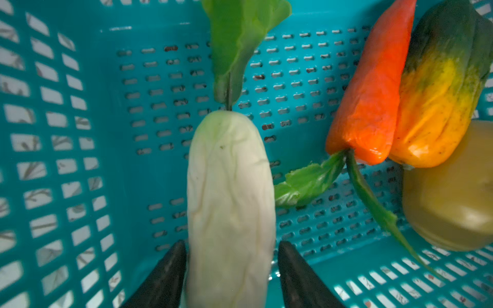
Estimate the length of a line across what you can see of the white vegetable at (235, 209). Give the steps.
Real size ≈ 4.1 cm
Edge pixels: (187, 209), (274, 210)
Apparent size = √((274 - 187)² + (210 - 209)²) = 87 px
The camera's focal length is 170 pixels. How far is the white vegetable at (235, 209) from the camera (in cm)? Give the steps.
Distance = focal length · real size / apparent size = 170 · 4.1 / 87 = 8.0 cm
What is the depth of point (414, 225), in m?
0.14
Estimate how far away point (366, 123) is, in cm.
11.1
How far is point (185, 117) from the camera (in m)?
0.13
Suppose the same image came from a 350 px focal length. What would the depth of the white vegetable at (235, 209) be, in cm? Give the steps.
Distance = focal length · real size / apparent size = 350 · 4.1 / 87 = 16.5 cm
